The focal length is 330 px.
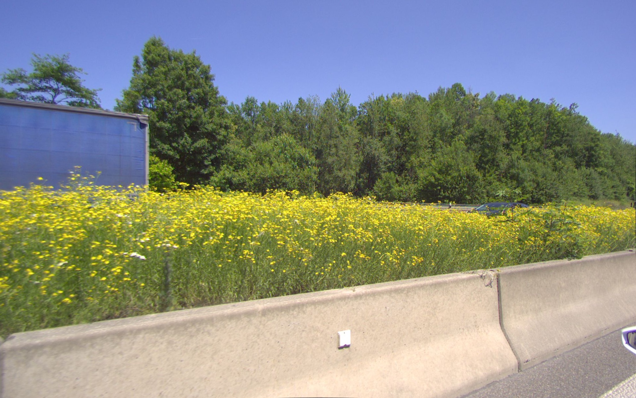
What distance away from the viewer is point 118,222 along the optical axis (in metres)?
2.24

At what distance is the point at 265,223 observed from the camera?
2.63m

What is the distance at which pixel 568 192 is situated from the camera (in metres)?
62.5

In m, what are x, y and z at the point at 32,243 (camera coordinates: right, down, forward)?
(-1.82, 0.26, 2.06)

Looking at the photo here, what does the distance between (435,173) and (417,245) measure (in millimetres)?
43756

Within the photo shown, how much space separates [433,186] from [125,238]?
151 feet

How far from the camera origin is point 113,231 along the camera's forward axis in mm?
2433

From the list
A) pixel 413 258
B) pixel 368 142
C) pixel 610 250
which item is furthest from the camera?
pixel 368 142

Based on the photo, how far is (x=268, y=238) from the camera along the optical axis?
2536 mm

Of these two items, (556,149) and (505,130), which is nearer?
(505,130)

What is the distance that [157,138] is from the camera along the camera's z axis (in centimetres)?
1135

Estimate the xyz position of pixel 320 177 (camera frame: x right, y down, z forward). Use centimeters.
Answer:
(-5, -377, 5344)

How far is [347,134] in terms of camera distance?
161ft

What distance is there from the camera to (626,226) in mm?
5143

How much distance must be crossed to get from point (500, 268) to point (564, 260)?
4.32 ft

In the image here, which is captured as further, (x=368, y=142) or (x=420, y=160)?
(x=420, y=160)

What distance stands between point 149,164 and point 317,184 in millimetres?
42112

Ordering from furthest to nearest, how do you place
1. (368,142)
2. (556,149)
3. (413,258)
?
1. (556,149)
2. (368,142)
3. (413,258)

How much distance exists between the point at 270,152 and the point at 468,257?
2292 cm

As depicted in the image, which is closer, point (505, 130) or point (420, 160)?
point (420, 160)

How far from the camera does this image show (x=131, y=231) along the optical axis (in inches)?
90.7

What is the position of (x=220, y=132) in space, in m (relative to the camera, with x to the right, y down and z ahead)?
(-7.28, -4.83, 23.86)

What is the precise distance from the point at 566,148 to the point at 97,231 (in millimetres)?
82526
